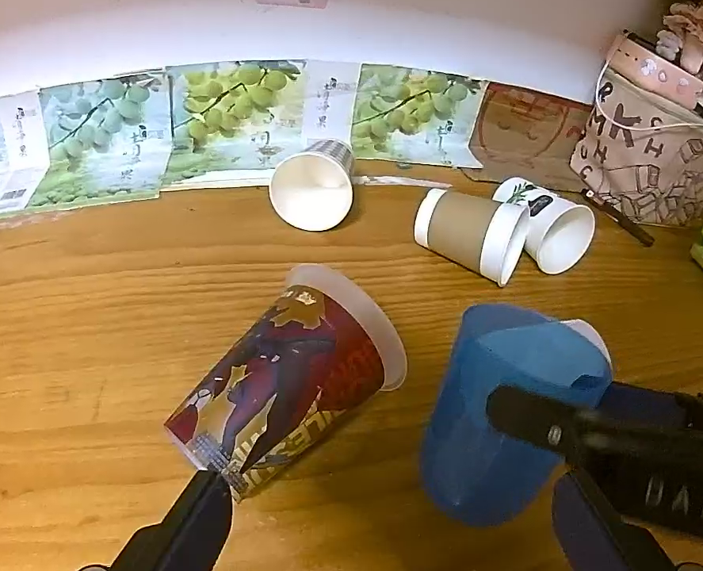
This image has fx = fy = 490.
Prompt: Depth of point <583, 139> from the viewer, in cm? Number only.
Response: 59.2

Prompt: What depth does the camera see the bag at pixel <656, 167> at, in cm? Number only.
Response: 49.0

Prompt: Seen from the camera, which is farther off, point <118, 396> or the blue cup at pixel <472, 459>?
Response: point <118, 396>

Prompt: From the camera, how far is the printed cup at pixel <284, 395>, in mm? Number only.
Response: 220

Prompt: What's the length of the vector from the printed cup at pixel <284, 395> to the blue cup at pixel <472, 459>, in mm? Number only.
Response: 90

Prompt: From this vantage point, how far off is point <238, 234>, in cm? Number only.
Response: 41.3

